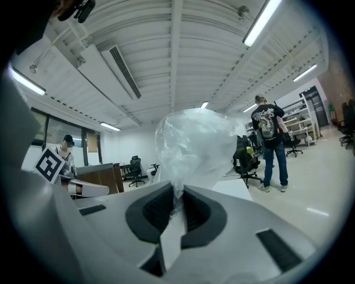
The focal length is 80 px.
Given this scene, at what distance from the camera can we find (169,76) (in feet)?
5.508

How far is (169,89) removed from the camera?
2178mm

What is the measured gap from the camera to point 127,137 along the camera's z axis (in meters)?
3.931

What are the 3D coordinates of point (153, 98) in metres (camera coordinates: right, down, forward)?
(-0.785, -1.335, 2.430)

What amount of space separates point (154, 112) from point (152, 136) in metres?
1.257

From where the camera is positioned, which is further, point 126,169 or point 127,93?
point 126,169

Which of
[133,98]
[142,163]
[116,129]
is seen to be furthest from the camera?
[142,163]

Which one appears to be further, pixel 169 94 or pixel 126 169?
pixel 126 169

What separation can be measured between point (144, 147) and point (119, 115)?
184.0 centimetres

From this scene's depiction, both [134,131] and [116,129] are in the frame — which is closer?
[116,129]

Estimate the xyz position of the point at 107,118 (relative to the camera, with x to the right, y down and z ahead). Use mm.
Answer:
(-2840, -899, 2667)

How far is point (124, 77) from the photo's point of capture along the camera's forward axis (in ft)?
3.766

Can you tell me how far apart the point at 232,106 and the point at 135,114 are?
4.450 meters

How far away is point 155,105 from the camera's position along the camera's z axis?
9.278 ft

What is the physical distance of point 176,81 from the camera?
6.195 ft

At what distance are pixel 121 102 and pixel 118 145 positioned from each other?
2852mm

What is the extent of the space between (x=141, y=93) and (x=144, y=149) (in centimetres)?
265.1

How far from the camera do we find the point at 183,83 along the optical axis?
2.006 meters

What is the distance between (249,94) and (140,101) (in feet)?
13.425

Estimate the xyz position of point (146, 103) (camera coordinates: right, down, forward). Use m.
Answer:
(-1.094, -1.265, 2.568)

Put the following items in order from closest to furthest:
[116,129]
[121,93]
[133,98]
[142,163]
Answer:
[121,93], [133,98], [116,129], [142,163]

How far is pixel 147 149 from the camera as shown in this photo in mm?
3919

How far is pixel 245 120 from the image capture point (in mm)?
4076
